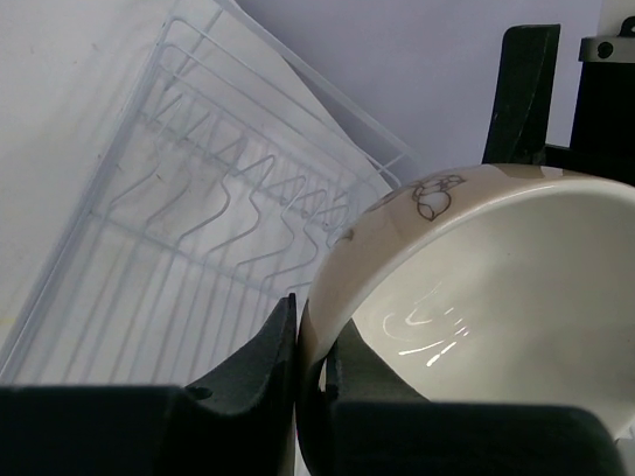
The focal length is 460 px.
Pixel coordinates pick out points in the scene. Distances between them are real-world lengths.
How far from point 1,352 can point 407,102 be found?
52.3cm

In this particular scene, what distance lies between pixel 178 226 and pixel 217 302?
7.9 cm

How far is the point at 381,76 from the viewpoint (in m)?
0.607

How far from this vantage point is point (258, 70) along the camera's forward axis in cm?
56.2

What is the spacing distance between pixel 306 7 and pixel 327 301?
0.565 m

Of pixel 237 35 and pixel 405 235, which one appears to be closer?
pixel 405 235

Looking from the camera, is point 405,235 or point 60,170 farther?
point 60,170

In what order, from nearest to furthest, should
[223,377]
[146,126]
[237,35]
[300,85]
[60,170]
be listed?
[223,377], [60,170], [146,126], [237,35], [300,85]

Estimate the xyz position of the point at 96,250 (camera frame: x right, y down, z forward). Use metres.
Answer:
(-0.177, 0.010, 0.371)

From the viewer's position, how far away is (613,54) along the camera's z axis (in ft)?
0.585

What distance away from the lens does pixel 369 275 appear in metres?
0.100

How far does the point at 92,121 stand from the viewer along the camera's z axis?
0.404m

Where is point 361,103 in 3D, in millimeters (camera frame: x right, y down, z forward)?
(61, -188, 643)

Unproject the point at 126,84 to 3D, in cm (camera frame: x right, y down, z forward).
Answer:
(-17.8, -14.3, 43.8)

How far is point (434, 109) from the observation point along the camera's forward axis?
0.609 metres

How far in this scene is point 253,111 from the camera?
0.535 metres

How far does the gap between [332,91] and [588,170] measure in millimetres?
477

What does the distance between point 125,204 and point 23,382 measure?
0.158m

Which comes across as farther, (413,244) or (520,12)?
(520,12)

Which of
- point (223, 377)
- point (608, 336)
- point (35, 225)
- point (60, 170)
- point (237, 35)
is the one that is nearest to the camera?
point (223, 377)

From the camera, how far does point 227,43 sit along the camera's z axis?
543 millimetres

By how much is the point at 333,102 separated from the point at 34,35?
1.186 feet

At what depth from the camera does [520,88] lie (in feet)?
0.606
